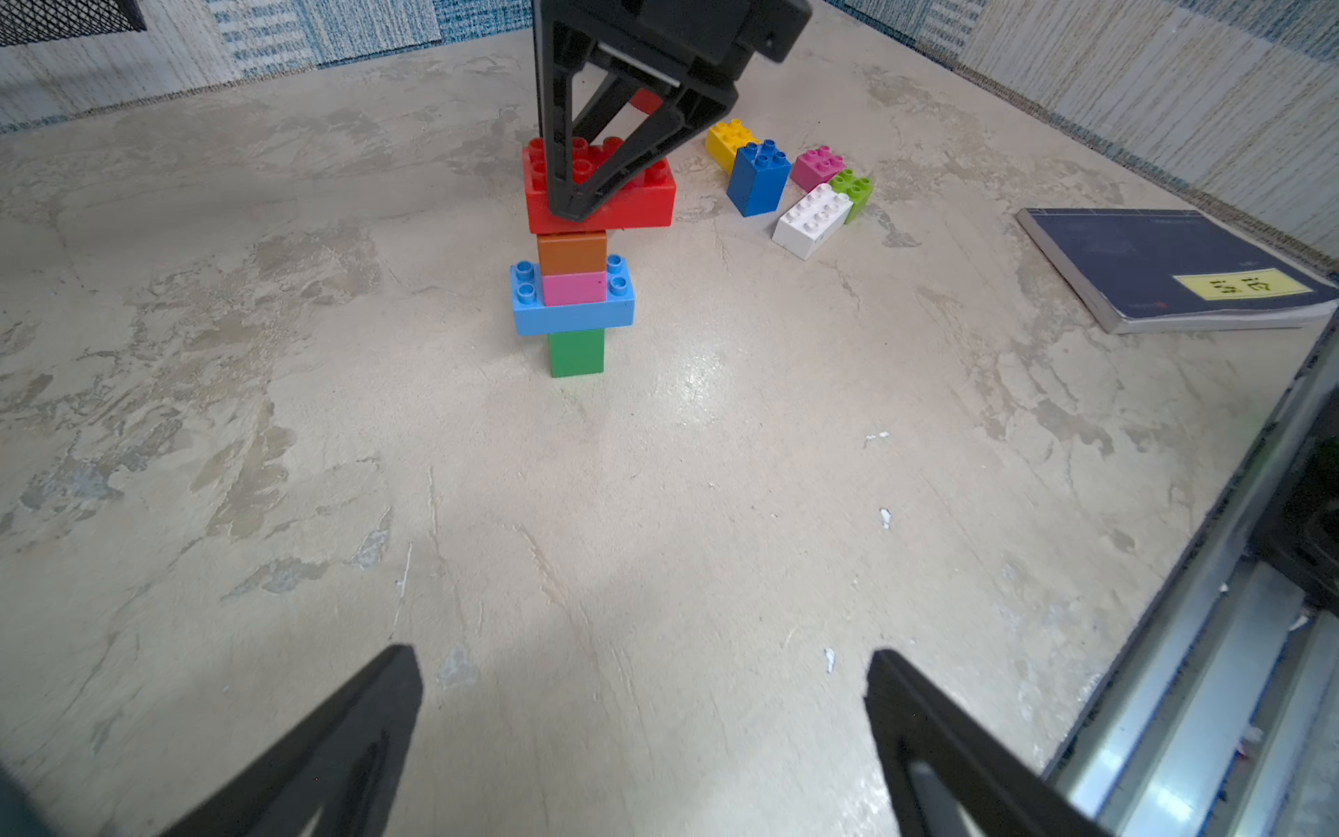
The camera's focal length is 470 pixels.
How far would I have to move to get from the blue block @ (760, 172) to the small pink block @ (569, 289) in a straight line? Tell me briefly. Close to 20.8 cm.
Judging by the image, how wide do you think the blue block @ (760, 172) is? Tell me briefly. Around 4.2 cm across.
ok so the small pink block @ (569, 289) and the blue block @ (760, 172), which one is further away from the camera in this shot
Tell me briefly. That's the blue block.
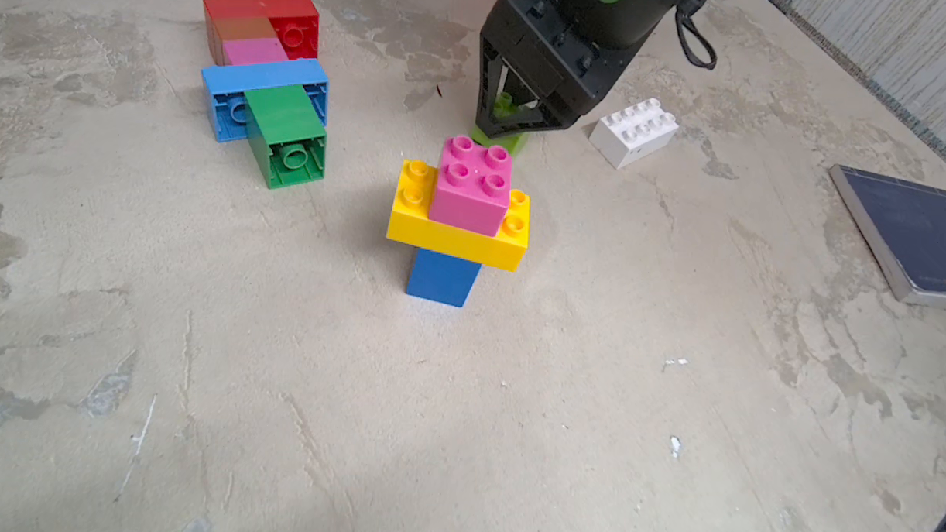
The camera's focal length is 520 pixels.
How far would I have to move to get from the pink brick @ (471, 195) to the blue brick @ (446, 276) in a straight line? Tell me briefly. Close to 5.3 cm.
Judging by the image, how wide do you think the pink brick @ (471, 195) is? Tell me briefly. Around 3.0 cm across.
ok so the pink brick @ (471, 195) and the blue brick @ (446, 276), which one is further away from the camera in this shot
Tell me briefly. That's the blue brick.
